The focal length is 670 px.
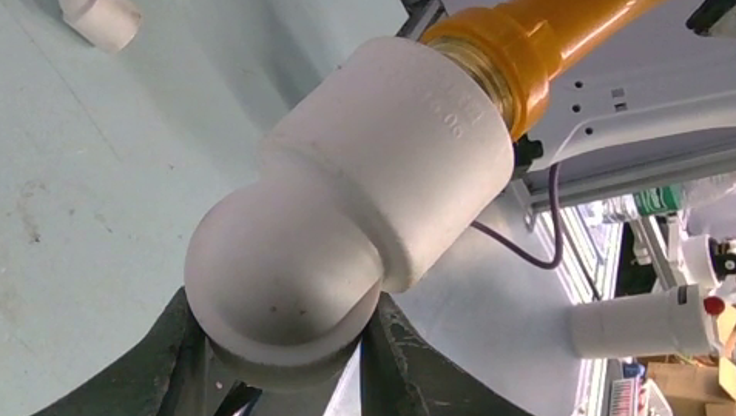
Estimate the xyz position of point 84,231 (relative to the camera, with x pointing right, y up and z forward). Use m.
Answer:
(-0.157, -0.013, 0.352)

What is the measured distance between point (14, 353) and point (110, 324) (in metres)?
0.056

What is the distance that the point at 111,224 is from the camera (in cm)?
36.8

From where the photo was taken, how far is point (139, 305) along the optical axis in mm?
371

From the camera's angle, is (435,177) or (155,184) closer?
(435,177)

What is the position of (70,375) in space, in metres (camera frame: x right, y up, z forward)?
(-0.154, -0.087, 0.327)

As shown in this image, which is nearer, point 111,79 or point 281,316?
point 281,316

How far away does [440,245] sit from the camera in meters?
0.111

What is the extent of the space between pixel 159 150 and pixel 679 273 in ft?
4.118

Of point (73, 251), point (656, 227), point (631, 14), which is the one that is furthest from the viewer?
point (656, 227)

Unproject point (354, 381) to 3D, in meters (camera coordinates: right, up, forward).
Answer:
(-0.012, -0.135, 0.513)

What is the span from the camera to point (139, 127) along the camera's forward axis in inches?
15.71

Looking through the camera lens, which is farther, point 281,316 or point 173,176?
point 173,176

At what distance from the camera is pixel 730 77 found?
47.7cm

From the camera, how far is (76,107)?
1.196ft

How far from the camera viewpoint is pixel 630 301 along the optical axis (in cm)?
89.1

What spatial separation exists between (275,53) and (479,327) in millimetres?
360

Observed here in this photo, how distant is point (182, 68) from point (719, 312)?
740 millimetres

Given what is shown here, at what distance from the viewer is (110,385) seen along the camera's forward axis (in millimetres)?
86

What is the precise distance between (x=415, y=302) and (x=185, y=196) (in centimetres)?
26.8

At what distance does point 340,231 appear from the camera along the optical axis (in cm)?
10.2

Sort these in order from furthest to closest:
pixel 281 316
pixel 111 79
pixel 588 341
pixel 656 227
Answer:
1. pixel 656 227
2. pixel 588 341
3. pixel 111 79
4. pixel 281 316

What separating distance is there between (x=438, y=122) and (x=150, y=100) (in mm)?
343
